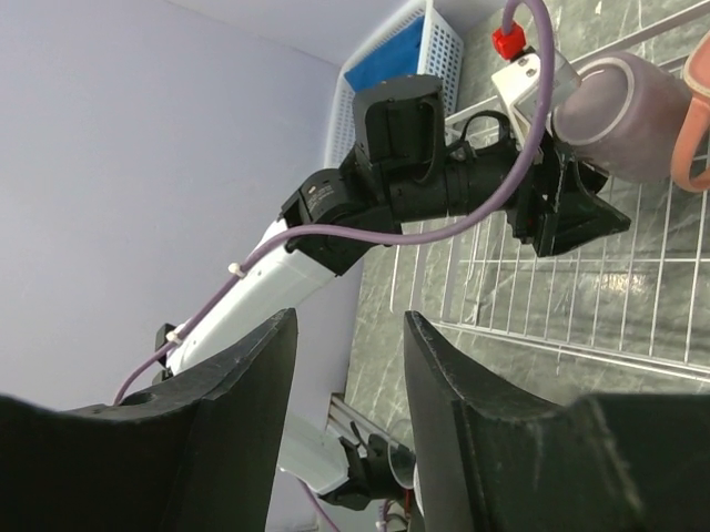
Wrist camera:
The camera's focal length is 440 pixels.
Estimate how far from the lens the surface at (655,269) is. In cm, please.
I'd estimate 41.0 cm.

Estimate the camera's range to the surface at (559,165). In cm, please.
Roughly 31.9 cm.

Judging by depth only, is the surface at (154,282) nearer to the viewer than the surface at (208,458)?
no

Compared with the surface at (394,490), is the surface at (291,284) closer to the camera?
yes

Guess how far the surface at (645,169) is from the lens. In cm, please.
I'd estimate 35.4 cm.

